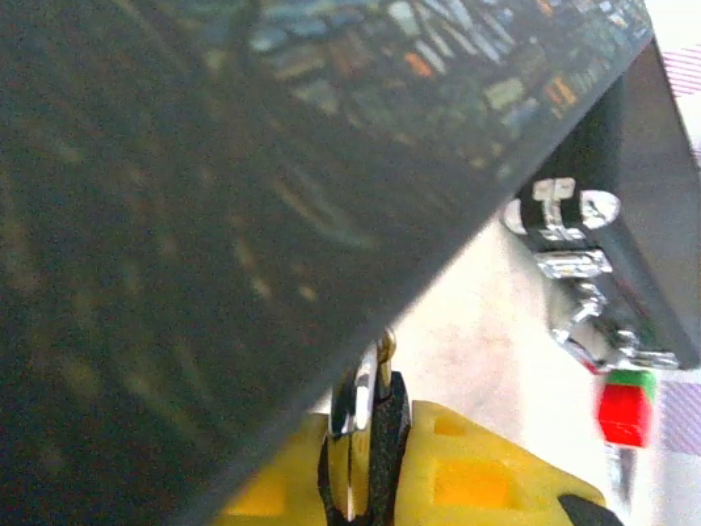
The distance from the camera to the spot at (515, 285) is 328 millimetres.
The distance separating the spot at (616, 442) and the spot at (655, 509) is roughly 205 millimetres.
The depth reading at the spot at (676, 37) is 523 millimetres.
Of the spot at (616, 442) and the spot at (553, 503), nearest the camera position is the spot at (553, 503).
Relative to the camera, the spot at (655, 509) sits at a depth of 562 millimetres.
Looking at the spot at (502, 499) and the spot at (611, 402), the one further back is the spot at (611, 402).
